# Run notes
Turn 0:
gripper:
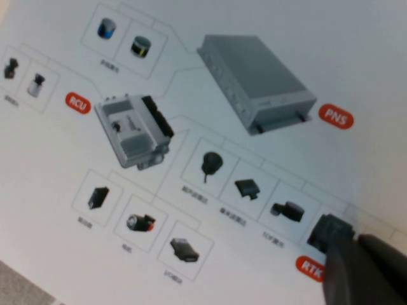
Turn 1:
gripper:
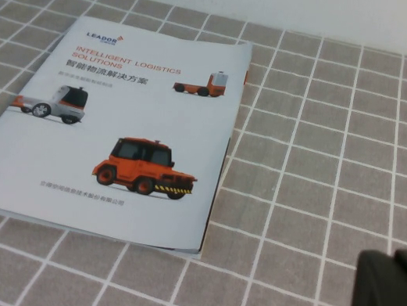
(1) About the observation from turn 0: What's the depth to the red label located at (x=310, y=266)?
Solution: about 126 millimeters
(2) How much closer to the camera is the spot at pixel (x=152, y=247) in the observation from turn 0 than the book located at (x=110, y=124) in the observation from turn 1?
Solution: 321 millimeters
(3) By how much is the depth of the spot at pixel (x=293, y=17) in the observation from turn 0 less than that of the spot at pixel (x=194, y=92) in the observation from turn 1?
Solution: 375 millimeters
